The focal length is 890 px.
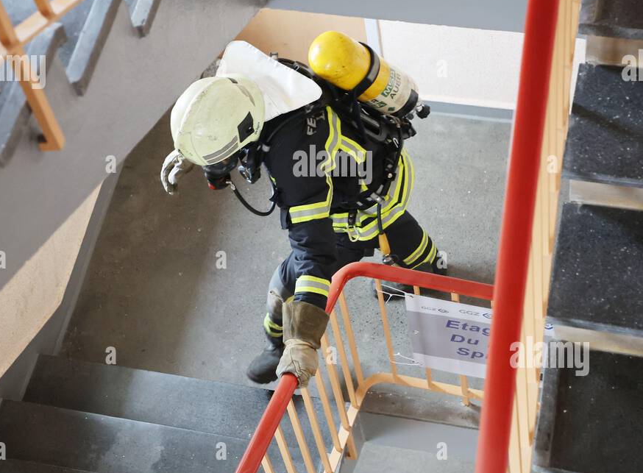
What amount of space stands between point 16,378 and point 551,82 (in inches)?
177

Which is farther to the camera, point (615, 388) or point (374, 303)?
point (374, 303)

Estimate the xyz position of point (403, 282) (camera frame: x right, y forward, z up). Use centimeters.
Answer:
(34, 369, -19)

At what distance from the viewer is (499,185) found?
6253mm

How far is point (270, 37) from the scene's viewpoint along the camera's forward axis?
6.86 metres

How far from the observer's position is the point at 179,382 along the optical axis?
5.29 meters

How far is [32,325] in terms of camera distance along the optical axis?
5.69 metres

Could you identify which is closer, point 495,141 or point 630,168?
point 630,168

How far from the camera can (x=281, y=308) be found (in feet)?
15.1

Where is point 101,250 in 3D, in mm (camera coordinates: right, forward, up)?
(-1571, 6432, -99)

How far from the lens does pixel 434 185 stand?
20.7 ft

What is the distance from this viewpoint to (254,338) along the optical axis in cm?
587

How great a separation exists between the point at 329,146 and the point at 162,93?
33.3 inches

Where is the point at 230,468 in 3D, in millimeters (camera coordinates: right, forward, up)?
(-464, 4634, -1183)

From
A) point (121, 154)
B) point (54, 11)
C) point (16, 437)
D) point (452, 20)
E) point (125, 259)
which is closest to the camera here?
point (54, 11)

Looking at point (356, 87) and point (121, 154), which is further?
point (356, 87)

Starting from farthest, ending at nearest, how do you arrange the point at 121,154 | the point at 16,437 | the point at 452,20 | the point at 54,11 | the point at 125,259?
the point at 125,259 > the point at 16,437 > the point at 452,20 > the point at 121,154 > the point at 54,11

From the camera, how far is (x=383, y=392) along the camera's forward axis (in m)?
4.71

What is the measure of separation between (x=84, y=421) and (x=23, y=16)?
2975 millimetres

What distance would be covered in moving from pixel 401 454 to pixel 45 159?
484cm

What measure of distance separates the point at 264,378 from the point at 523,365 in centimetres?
331

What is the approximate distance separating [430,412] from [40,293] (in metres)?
2.65

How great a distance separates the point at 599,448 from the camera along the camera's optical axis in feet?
7.92
